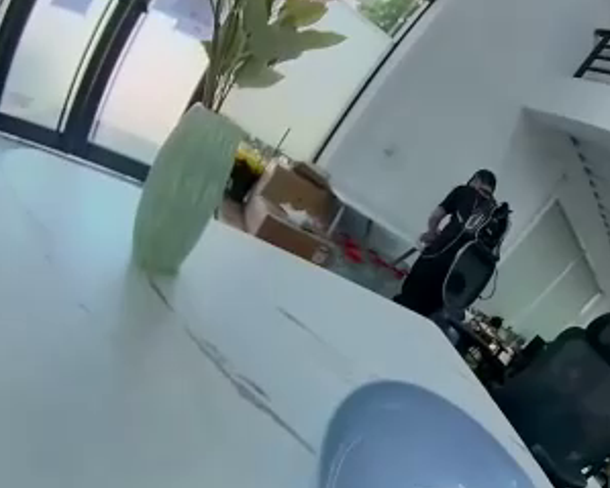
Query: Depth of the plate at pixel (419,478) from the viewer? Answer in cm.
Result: 17.2 cm
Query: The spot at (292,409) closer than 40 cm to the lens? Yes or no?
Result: Yes
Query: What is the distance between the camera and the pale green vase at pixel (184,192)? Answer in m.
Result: 0.220 m
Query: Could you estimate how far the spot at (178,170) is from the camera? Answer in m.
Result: 0.213 m
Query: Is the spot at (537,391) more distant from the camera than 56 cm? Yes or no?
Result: Yes
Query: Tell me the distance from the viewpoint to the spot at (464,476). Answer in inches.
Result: 7.3 in
